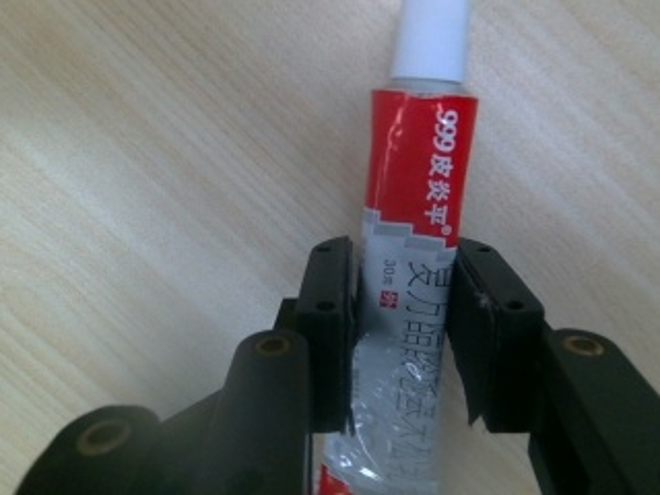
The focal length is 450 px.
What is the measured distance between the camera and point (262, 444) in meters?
0.05

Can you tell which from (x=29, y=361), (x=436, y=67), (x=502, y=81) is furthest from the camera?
(x=29, y=361)

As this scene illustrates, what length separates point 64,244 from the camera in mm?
121

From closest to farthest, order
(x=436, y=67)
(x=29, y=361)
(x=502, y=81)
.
(x=436, y=67)
(x=502, y=81)
(x=29, y=361)

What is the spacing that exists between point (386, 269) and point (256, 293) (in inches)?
1.86

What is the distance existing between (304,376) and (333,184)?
0.06m

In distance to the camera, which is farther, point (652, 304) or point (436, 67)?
point (652, 304)

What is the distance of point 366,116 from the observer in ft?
0.34

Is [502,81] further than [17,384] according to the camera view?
No

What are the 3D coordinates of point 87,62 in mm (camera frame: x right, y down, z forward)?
(-56, -43, 108)

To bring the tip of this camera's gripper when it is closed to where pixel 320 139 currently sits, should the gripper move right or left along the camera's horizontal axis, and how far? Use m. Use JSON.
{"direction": "left", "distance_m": 0.018}

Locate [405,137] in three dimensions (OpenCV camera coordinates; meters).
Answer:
(0.013, -0.019, 0.075)

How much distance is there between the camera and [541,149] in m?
0.10

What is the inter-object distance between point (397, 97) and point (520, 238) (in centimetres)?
5.2

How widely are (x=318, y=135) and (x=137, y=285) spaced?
0.06 meters

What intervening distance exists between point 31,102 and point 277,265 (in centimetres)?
7.1

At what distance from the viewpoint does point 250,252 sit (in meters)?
0.12

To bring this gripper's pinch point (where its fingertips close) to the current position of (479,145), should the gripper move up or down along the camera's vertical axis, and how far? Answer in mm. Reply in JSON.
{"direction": "up", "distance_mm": 32}

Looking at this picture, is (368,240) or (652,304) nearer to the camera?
(368,240)

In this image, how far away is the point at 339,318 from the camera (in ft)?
0.24

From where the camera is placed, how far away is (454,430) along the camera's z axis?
120 millimetres

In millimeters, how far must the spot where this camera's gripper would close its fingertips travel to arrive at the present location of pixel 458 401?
36

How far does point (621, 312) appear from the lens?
4.17 inches

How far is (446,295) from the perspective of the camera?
3.25 inches

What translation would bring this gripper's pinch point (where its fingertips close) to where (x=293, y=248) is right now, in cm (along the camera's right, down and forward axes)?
(-2.5, -0.8, 0.1)

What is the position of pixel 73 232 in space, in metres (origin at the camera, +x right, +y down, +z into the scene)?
(-0.066, -0.004, 0.120)

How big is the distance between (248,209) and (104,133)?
39 mm
